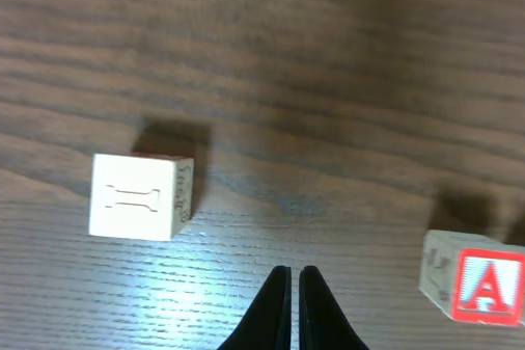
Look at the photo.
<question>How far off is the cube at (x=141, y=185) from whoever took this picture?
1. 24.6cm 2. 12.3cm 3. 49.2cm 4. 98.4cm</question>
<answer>2.</answer>
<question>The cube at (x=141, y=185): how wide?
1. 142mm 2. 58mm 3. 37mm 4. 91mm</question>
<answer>3.</answer>
